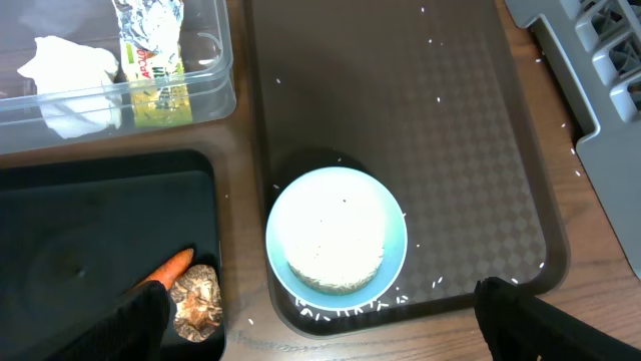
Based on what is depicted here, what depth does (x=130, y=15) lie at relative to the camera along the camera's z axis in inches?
11.12

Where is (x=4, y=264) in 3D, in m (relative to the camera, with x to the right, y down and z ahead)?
(-0.283, 0.074, 0.287)

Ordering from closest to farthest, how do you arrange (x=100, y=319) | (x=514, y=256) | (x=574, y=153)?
(x=100, y=319) → (x=514, y=256) → (x=574, y=153)

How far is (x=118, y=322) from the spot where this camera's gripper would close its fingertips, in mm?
51

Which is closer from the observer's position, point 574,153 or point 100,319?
point 100,319

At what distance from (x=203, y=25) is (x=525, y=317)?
0.384 meters

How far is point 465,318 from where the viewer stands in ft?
1.031

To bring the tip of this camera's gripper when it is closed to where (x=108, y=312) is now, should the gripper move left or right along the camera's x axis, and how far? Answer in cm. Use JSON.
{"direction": "left", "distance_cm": 4.6}

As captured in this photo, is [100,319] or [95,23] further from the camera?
[95,23]

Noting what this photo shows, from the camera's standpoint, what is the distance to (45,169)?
0.309m

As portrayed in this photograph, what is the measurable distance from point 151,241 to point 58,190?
4.05 inches

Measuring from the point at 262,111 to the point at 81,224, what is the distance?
201 mm

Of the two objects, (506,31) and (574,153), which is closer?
(574,153)

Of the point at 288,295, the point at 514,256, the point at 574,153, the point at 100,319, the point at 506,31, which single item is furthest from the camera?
the point at 506,31

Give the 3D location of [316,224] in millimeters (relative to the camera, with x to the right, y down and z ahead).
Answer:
(-6, 41, 310)

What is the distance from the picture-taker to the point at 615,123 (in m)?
0.323

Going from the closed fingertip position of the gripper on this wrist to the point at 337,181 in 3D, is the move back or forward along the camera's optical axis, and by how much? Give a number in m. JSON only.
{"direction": "forward", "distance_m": 0.199}

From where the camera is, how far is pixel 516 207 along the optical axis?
0.341 meters

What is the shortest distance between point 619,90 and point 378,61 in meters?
0.239

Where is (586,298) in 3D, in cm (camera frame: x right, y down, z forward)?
(27.0, 12.0, 33.0)

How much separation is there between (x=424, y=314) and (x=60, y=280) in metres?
0.334

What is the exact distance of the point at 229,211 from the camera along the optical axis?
1.043 feet

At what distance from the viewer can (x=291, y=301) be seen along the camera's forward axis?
30.1 cm

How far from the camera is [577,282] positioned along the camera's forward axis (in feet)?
1.092

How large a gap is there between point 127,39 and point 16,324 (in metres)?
0.266

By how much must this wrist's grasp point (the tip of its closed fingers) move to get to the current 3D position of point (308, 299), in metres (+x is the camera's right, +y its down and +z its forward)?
(-0.011, 0.064, 0.173)

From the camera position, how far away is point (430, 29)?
0.383 metres
